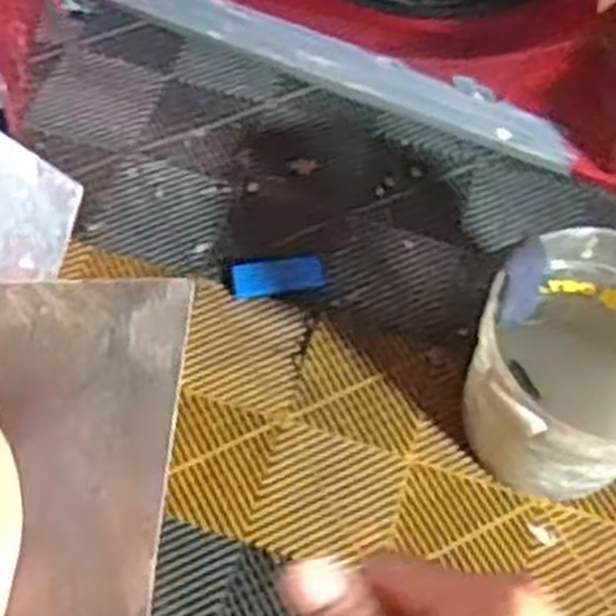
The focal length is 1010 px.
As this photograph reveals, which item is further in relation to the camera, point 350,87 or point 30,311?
point 350,87

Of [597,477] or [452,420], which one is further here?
[452,420]

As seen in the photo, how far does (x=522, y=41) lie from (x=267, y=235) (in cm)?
51.3

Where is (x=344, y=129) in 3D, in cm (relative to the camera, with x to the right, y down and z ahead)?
(6.2, -30.3, 171.1)

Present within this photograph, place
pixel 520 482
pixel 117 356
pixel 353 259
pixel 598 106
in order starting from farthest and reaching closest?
1. pixel 353 259
2. pixel 520 482
3. pixel 598 106
4. pixel 117 356

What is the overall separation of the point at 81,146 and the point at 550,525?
3.152ft

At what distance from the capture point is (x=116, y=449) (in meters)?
0.343

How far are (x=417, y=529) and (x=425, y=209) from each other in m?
0.518

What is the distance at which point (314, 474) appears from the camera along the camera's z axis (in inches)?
58.45

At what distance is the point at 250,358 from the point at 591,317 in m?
0.503

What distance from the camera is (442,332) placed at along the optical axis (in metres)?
1.567

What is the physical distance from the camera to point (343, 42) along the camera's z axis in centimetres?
146.6

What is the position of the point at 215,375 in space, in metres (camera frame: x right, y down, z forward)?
(-0.139, 0.101, 1.523)

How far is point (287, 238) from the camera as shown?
1622 mm

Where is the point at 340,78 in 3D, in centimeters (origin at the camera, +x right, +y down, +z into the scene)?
(4.8, -34.0, 149.1)

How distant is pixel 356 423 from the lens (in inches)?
59.62

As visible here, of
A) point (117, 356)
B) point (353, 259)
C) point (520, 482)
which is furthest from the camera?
point (353, 259)

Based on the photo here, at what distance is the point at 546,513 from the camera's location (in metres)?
1.468

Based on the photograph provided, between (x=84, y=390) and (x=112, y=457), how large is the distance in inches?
0.98

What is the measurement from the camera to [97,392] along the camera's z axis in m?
0.342

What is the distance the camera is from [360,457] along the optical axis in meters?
1.494

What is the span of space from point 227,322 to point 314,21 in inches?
18.63

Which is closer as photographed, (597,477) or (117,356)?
(117,356)
